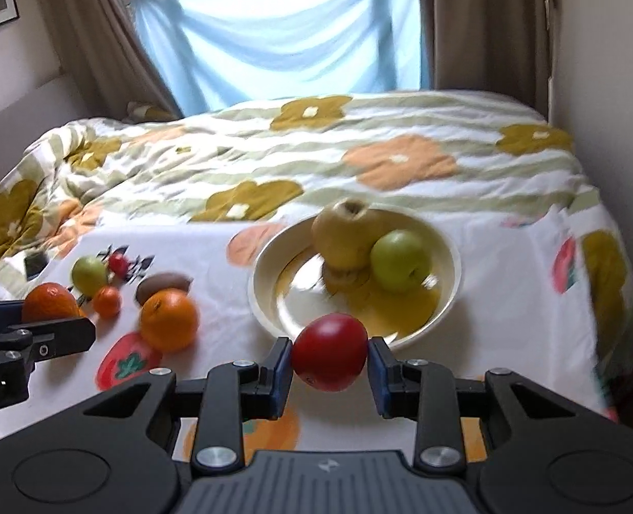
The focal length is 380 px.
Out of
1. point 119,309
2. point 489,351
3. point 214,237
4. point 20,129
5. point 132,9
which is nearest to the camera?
point 489,351

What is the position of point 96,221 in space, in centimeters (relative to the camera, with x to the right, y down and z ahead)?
(-66.1, -10.6, 101.1)

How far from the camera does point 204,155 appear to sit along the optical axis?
115.5 centimetres

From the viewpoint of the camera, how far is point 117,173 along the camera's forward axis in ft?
3.847

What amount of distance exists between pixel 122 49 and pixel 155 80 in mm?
245

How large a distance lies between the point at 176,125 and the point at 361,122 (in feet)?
2.468

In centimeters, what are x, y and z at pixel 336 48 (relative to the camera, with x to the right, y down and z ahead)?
(8.4, -90.1, 147.6)

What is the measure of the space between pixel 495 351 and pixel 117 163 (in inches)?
52.14

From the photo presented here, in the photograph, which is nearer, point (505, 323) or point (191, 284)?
point (505, 323)

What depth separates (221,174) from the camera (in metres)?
1.053

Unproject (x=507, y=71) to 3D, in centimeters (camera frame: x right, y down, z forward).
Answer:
(74.4, -73.2, 123.4)

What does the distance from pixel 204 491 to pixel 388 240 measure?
309mm

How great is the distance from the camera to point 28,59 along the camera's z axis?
48.25 inches

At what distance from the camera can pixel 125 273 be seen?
1.493ft

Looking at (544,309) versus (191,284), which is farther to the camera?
(191,284)

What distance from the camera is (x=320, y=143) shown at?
106.0 cm

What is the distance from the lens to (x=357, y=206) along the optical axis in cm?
37.2

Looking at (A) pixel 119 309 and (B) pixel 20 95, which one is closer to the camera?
(A) pixel 119 309

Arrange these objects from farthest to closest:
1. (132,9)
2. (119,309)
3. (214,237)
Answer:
1. (132,9)
2. (214,237)
3. (119,309)

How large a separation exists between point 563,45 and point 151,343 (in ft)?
4.737

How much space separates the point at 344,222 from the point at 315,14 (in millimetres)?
1434

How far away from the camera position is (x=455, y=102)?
1.126m

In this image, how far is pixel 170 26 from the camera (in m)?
1.475
